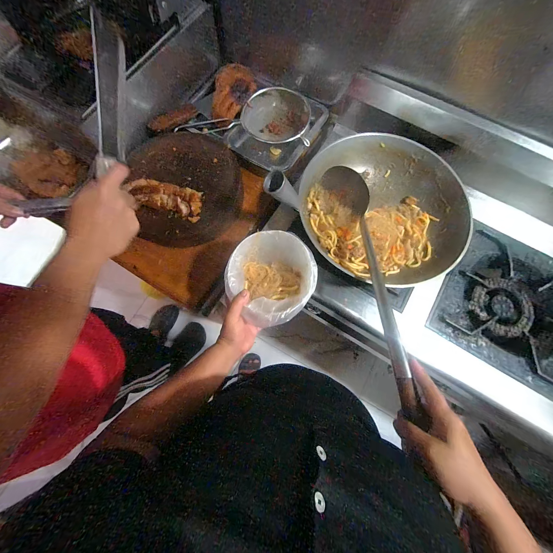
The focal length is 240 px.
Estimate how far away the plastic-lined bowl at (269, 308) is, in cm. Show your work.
Opposite edges: (271, 230), (270, 327)
Actual size ≈ 17.7 cm
Size in the image = sqrt((271 - 270)^2 + (327 - 230)^2) = 97 px
Distance = focal length * actual size / size in the image = 240 * 17.7 / 97 = 43.8 cm
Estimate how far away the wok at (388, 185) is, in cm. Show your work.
Opposite edges: (263, 189), (464, 189)
Actual size ≈ 42.4 cm
Size in the image = 464 - 263 = 201 px
Distance = focal length * actual size / size in the image = 240 * 42.4 / 201 = 50.6 cm
